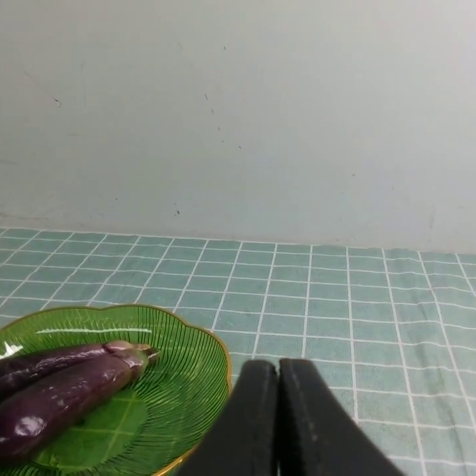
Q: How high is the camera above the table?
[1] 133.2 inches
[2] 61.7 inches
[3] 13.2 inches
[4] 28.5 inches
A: [3]
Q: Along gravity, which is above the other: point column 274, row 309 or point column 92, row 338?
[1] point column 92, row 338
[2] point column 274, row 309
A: [1]
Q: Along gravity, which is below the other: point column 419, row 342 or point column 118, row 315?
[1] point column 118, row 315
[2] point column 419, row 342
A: [2]
